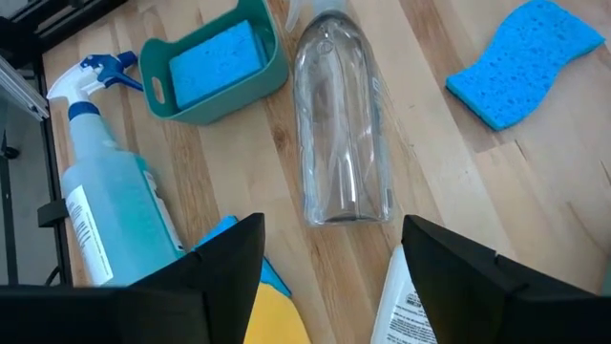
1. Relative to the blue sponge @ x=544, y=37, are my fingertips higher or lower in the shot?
lower
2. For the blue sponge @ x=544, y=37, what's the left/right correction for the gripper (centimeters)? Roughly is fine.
19 right
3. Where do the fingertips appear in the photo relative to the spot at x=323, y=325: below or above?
above
